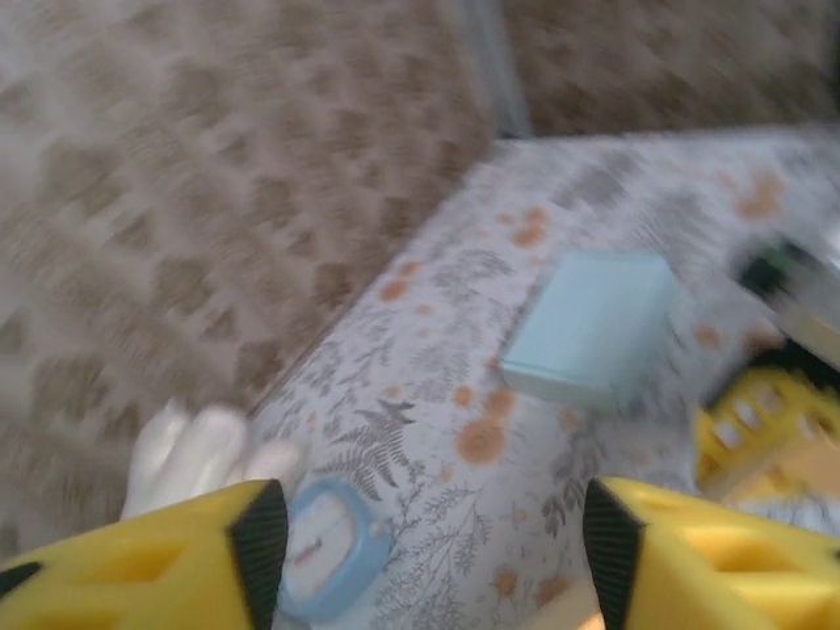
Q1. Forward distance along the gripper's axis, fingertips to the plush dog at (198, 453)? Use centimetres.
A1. 24.1 cm

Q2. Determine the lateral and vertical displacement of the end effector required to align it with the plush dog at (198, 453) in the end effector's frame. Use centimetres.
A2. 17.9 cm left and 19.9 cm down

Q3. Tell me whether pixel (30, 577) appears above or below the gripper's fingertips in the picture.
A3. below

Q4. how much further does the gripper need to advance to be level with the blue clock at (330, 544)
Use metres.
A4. 0.212 m

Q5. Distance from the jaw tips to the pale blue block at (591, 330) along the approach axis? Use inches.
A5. 12.5 in

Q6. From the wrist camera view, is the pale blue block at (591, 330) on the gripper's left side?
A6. no

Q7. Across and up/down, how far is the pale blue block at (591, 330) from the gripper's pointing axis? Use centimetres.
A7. 13.9 cm right and 12.8 cm down

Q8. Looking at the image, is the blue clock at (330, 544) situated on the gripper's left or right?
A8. left

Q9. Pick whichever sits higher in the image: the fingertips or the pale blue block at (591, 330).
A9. the pale blue block at (591, 330)

